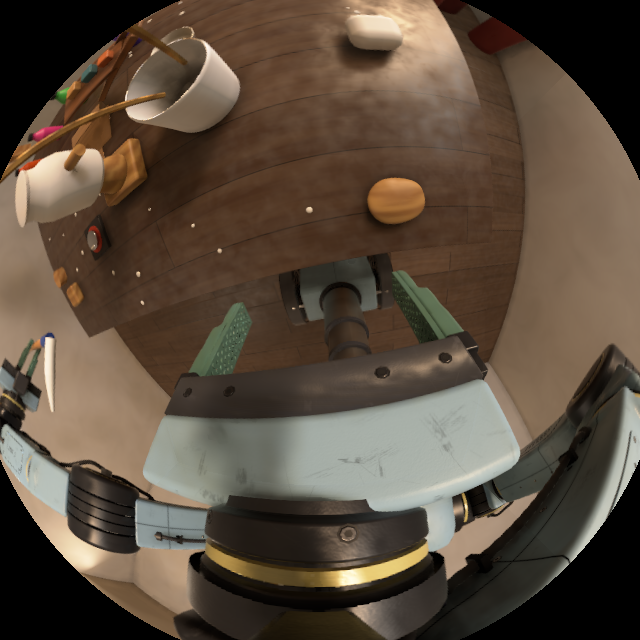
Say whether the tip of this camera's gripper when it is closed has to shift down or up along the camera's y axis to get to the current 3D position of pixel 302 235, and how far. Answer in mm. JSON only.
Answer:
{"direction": "up", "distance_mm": 166}

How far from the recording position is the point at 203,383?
2.74 inches

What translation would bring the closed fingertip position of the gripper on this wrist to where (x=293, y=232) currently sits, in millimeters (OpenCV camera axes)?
(-55, -172, 271)

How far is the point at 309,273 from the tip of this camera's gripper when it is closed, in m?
0.868

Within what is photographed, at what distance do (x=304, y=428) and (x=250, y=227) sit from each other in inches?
17.89

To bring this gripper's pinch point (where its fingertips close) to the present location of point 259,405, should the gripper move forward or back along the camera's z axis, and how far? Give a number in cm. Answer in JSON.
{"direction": "back", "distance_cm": 9.4}

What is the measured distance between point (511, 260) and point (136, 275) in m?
2.240

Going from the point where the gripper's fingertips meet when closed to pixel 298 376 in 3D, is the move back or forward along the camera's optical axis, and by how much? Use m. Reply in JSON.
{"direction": "back", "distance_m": 0.087}

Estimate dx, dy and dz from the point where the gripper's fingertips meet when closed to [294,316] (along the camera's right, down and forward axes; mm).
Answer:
(-123, -1, 878)

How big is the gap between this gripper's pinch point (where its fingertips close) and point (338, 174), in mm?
342

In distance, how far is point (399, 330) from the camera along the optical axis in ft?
5.044

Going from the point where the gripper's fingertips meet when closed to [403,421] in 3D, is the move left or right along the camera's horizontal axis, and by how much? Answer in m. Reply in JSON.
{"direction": "right", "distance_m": 0.022}

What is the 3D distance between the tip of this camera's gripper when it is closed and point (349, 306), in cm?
63.2

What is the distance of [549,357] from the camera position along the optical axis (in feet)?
2.964

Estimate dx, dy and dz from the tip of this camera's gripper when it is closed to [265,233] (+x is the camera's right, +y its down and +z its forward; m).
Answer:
(-0.117, -0.172, 0.270)

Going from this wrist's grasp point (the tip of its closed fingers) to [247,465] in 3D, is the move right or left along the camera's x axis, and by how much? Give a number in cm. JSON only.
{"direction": "left", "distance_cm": 1.6}

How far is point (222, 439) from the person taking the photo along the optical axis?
0.159 feet

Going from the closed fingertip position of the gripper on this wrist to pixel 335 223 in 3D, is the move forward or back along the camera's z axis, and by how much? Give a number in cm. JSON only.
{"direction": "forward", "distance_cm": 26.0}

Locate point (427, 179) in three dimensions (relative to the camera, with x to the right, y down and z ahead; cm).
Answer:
(23.3, -30.5, 34.3)

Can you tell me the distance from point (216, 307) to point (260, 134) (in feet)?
4.291
